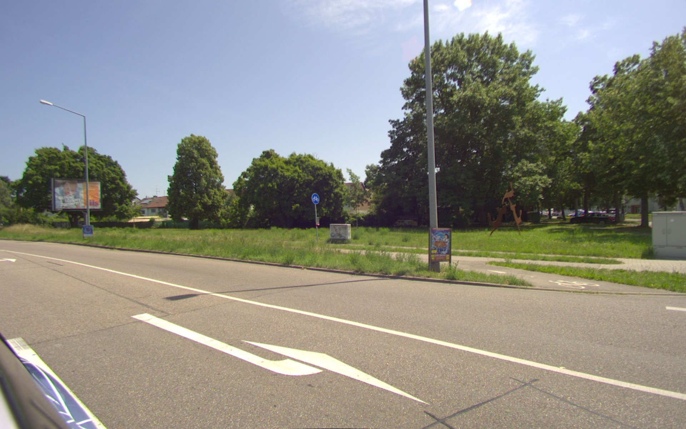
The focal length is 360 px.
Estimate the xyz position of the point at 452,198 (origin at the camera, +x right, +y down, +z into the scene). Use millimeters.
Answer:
(11076, -1351, 34532)

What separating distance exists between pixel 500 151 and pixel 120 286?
35038 millimetres

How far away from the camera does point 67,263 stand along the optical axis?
1428 cm

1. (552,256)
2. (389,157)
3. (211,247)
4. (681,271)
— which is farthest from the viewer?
(389,157)

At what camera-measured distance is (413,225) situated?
50504 mm

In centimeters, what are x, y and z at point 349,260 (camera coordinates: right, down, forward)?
(42, 158, 1222)

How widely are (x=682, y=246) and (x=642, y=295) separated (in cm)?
861

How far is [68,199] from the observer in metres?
32.0

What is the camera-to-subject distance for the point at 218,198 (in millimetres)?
56806

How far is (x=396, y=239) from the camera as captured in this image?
77.6 ft

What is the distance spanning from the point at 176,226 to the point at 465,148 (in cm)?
5317

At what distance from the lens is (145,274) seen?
10.6 meters

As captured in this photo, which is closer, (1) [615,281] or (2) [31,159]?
(1) [615,281]

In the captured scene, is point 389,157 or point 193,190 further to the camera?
point 193,190

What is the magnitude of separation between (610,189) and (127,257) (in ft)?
110

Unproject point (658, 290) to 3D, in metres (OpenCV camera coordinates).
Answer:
(6.48, 1.51, 7.21)

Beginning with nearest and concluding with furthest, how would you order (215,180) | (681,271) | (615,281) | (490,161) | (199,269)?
(615,281), (681,271), (199,269), (490,161), (215,180)

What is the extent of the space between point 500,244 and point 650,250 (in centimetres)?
586

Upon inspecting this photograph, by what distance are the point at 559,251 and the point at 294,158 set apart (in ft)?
125

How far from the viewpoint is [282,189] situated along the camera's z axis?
4371cm

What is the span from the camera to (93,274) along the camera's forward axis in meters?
10.9

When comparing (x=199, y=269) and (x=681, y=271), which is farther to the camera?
(x=199, y=269)

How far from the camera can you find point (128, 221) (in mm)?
67372
